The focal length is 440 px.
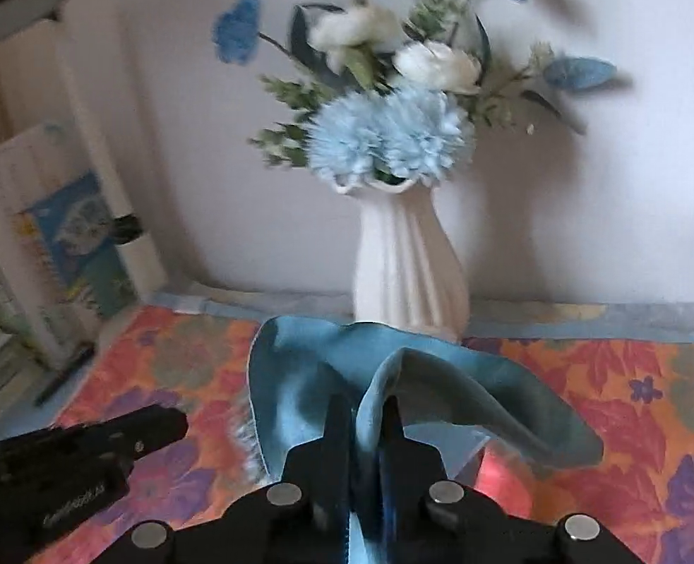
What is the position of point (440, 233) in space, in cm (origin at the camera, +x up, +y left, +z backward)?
(3.6, -6.8, -31.2)

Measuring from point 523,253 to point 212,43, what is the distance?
383 mm

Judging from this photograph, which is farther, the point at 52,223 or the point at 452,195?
the point at 52,223

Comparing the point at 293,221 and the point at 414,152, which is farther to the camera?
the point at 293,221

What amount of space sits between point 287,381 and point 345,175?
0.526 ft

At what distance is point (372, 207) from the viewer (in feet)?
0.969

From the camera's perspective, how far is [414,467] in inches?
3.31

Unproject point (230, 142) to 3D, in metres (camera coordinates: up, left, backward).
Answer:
(0.153, 0.128, -0.450)

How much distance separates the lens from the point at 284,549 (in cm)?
6.4

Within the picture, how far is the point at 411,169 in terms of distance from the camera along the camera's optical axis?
9.99 inches

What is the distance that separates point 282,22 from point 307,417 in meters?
0.367

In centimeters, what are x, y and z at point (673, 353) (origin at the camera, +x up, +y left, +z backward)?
(-5.7, -27.2, -28.5)

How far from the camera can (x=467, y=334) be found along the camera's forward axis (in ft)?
1.245

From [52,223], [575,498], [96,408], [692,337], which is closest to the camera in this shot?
[575,498]

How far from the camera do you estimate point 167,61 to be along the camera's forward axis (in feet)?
1.379

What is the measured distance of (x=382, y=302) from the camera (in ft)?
1.039

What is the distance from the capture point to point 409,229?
296 mm

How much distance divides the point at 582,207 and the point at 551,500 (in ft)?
0.832

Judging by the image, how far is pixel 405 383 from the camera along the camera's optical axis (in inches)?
4.86

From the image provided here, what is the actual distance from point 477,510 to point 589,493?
8.51 inches

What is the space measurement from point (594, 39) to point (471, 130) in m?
0.163

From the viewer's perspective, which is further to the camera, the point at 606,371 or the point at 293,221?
the point at 293,221

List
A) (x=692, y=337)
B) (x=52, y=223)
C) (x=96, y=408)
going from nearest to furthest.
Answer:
(x=692, y=337)
(x=96, y=408)
(x=52, y=223)
